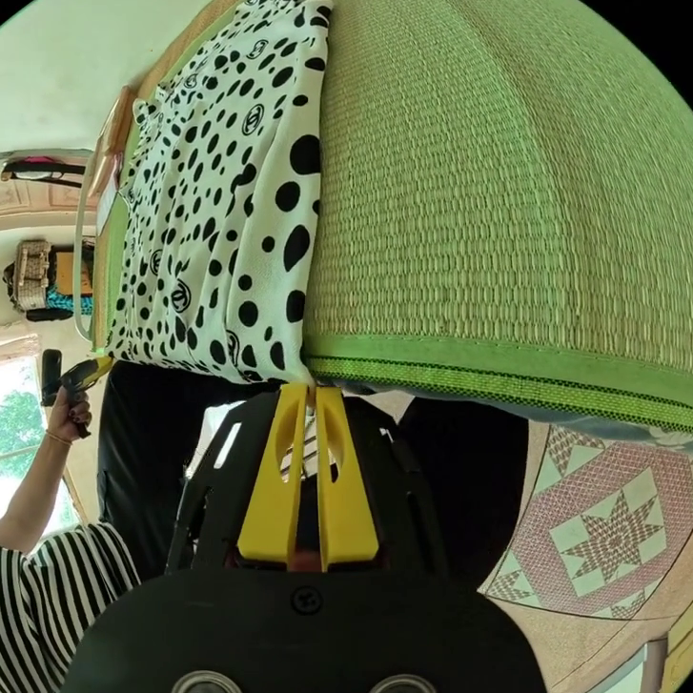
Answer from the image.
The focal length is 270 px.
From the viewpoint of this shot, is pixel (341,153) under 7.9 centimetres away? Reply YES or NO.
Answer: NO
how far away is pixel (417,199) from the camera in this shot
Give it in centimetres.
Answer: About 12.3 centimetres
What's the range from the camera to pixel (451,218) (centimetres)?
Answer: About 11.5 centimetres
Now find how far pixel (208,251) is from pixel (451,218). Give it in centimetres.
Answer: About 19.4 centimetres
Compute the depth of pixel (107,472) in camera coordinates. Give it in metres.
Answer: About 0.304 metres
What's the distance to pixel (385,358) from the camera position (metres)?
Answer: About 0.132 metres
